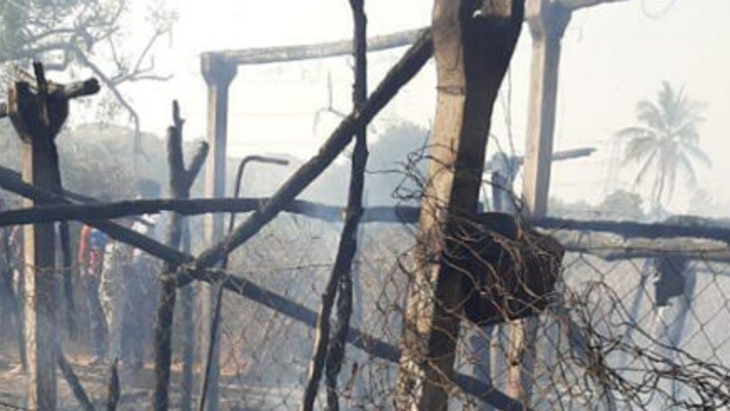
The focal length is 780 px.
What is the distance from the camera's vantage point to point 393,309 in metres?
2.32

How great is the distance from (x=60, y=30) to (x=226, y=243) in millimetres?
16070

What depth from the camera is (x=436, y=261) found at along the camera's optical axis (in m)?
2.22

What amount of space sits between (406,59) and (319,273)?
1062 cm

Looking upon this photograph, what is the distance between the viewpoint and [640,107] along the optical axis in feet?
220

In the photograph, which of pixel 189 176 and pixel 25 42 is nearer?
pixel 189 176

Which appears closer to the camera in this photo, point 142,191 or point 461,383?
point 461,383

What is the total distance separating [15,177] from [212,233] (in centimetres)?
509

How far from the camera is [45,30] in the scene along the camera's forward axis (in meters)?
17.2

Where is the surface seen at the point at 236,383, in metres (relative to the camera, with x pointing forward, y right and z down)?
(10.44, -1.71, 2.36)

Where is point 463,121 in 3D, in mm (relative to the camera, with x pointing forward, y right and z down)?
(2246, 280, -242)

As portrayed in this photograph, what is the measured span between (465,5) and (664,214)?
50283 mm

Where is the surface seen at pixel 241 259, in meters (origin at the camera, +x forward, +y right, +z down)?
(12.02, -1.91, 0.84)

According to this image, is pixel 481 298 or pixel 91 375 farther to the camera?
pixel 91 375

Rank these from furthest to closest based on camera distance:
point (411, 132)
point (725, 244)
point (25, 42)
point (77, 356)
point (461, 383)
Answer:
point (411, 132) → point (25, 42) → point (77, 356) → point (725, 244) → point (461, 383)

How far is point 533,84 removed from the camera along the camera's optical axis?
6643 mm

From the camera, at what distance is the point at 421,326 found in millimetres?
2253

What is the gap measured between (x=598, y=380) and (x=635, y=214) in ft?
98.1

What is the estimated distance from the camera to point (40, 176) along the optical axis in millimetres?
3762

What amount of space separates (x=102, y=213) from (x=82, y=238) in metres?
8.61

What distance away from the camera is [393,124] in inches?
1590

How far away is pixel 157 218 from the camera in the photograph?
13952 mm

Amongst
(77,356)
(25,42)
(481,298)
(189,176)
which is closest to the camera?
(481,298)
